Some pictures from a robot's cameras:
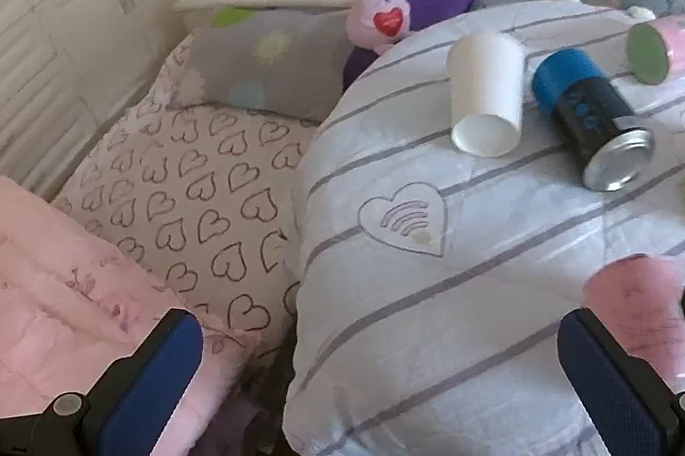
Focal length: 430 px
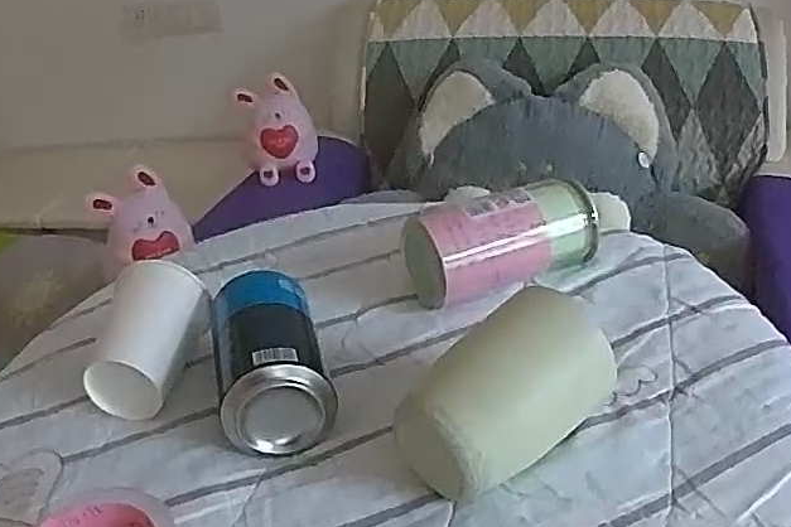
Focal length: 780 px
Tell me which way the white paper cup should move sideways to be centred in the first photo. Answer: Left.
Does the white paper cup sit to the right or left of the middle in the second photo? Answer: Left.
